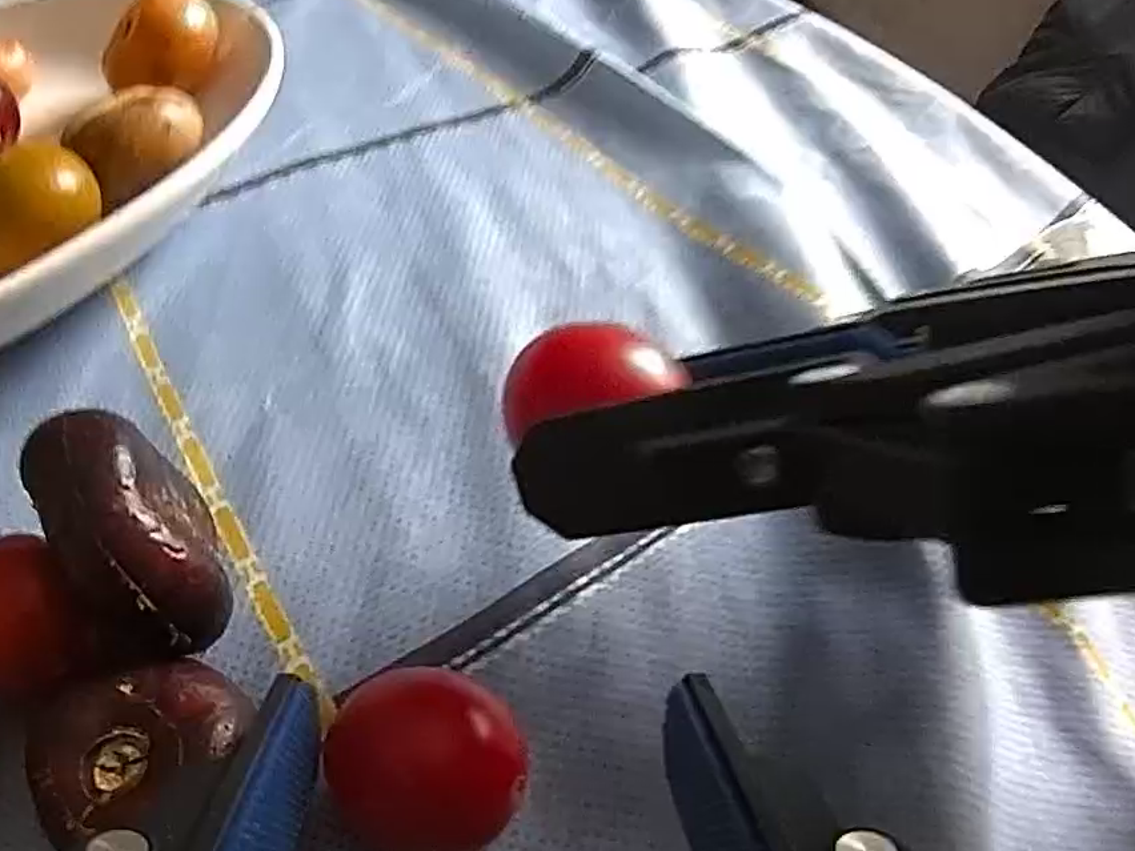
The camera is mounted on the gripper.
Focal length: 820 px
**Question:** Scanning the photo from its right edge to its left, does the centre come after or before the tan round fruit at (135, 135)?
**Answer:** before

**Question:** Scanning the photo from the right edge inward, does the tan round fruit at (135, 135) show up earlier than the round red fruit at (422, 754)?
**Answer:** no

**Question:** For someone standing in front of the camera and facing it, is the white plate at (68, 27) to their right or left?
**Answer:** right

**Question:** If the tan round fruit at (135, 135) and the round red fruit at (422, 754) swapped places, would the tan round fruit at (135, 135) end up farther from the camera than it is now?
**Answer:** no

